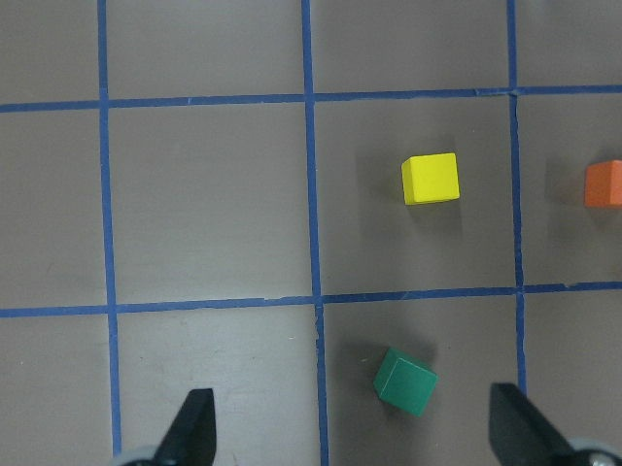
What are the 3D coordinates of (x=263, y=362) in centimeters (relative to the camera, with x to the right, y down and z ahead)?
(-5.8, 15.0, 52.7)

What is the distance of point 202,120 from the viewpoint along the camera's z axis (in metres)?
0.526

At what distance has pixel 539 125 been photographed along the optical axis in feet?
1.770

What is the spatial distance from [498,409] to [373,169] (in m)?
0.416

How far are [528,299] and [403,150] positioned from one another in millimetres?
232

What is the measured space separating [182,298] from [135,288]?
0.055 meters

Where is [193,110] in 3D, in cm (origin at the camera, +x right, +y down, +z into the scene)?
(-14.0, -14.6, 52.6)

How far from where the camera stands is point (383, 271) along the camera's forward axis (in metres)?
0.533

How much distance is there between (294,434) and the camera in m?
0.528

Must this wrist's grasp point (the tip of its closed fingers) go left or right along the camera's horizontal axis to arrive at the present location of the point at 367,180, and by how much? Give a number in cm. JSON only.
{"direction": "right", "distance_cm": 5.2}

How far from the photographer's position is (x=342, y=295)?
0.531 m

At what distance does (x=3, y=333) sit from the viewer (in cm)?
51.8

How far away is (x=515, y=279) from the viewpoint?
0.538m

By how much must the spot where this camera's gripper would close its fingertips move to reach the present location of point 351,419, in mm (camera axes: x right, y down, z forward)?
(32, 161, 370)

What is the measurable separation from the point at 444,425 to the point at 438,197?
10.72 inches

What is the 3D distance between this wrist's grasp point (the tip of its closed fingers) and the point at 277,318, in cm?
37.4

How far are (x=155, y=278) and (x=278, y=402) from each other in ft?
0.669

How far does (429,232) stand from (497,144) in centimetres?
13.4

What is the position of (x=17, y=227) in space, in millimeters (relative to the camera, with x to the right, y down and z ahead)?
(-341, -8, 519)

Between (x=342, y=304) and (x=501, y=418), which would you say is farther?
(x=342, y=304)

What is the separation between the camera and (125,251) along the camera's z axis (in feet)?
1.716

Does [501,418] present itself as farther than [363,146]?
No

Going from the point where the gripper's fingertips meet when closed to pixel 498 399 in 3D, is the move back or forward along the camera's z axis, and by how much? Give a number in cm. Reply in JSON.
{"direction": "back", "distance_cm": 2.3}

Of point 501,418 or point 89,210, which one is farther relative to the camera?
point 89,210

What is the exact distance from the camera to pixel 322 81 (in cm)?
53.1
